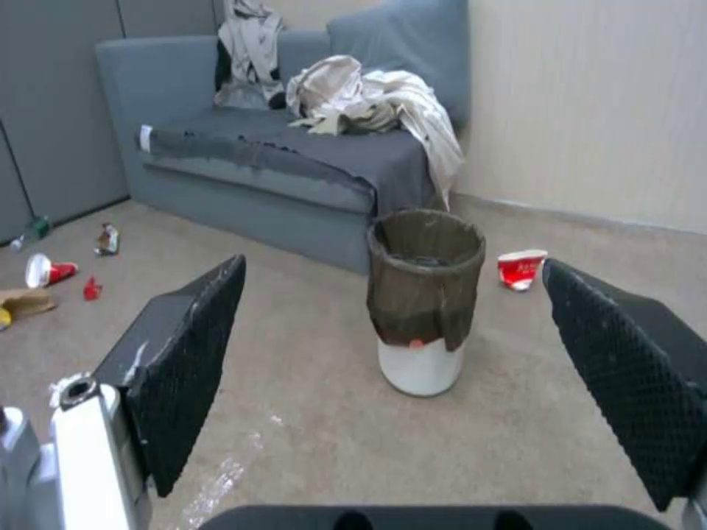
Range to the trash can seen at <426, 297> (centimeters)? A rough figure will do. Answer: Maybe 69cm.
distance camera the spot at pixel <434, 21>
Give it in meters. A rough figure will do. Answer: Maybe 1.44m.
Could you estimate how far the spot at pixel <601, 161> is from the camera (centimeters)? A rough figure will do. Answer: The spot at pixel <601, 161> sits about 143cm away.
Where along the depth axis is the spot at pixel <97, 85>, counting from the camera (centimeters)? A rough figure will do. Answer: Maybe 168cm.
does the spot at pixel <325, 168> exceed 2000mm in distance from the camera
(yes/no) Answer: no
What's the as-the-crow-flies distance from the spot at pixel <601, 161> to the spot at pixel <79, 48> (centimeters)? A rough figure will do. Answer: Estimated: 225cm.
